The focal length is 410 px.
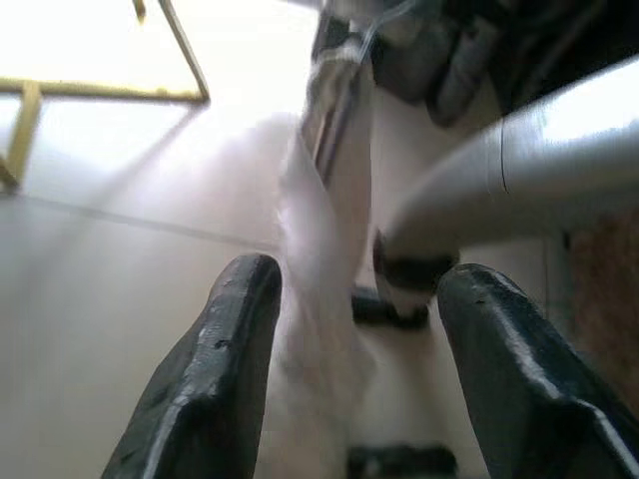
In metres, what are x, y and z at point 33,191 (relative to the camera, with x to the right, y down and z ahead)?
(-0.557, -0.093, 0.775)

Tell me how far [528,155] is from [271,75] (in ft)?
2.52

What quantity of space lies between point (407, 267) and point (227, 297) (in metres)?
0.44

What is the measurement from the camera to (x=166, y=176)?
32.11 inches

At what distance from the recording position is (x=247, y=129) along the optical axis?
879 mm

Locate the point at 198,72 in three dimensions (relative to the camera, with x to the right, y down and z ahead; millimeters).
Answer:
(-249, -343, 821)

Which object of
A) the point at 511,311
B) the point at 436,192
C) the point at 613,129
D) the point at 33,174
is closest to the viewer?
the point at 511,311

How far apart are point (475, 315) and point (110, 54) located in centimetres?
105.7

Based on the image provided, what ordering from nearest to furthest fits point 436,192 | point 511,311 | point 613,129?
point 511,311 → point 613,129 → point 436,192

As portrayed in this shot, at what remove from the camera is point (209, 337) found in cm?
6.5

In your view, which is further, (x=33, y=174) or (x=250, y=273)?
(x=33, y=174)

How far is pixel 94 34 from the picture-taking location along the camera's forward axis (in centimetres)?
91.5

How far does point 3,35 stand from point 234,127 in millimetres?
560

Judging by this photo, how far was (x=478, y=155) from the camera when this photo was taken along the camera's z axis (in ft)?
1.08

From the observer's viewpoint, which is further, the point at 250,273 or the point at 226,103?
the point at 226,103

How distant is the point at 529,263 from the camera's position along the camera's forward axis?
0.91 metres

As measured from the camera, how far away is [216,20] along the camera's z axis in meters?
0.97

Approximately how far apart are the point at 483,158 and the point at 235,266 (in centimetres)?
28.6

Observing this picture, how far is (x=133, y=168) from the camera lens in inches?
31.98

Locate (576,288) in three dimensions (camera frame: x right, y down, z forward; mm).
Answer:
(578, 113, 886)

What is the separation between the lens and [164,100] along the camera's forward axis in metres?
0.87

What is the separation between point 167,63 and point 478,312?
1.00 m

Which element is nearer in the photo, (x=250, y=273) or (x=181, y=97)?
(x=250, y=273)
